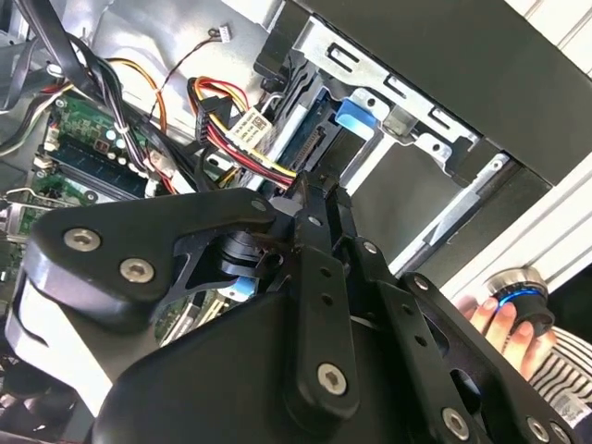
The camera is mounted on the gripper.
Q: How far into the scene is the surface at (204,114), counting from the camera? Reply in plain English.
A: Estimated at 16.1 centimeters.
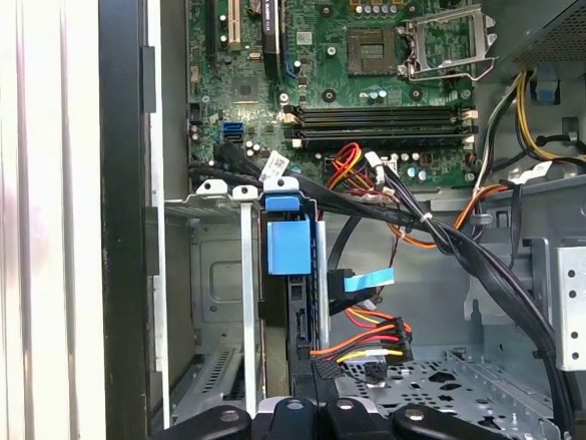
Q: How far into the scene is the surface at (194,18), counting from the camera? Reply in plain English.
A: Estimated at 34.3 centimeters.
